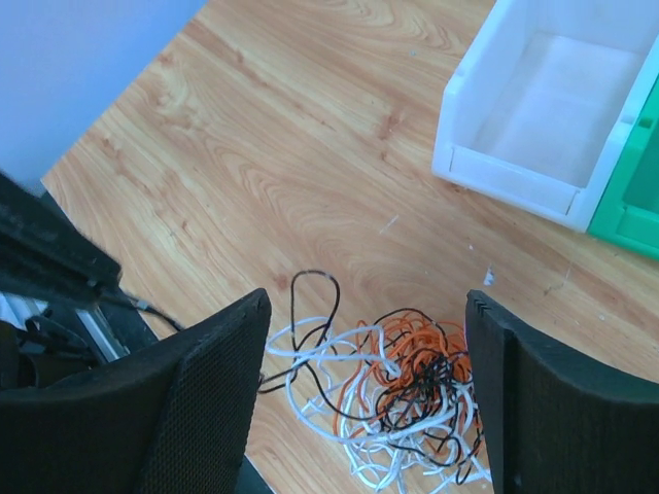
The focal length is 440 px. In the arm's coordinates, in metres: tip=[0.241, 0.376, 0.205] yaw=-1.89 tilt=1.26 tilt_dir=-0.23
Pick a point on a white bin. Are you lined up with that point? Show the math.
White bin: pixel (561, 64)
Going straight down, the gripper lands at: (447, 363)
Gap right in the picture ≈ 0.108 m
Gap up in the picture ≈ 0.243 m
Picture right, in the arm's axes = (cos(yaw), sin(yaw)) = (cos(-1.89), sin(-1.89)) = (-0.314, -0.949)
Picture up, in the arm's axes = (-sin(yaw), cos(yaw)) = (0.949, -0.314)
Move = gap right × picture right + gap up × picture up = 0.108 × (-0.314, -0.949) + 0.243 × (0.949, -0.314) = (0.197, -0.179) m
Goal = tip + move = (0.241, 0.376) + (0.197, -0.179) = (0.438, 0.197) m
Length of the move = √(0.197² + (-0.179)²) = 0.266 m
Lined up (within 0.02 m)? 0.266 ≥ 0.02, so no
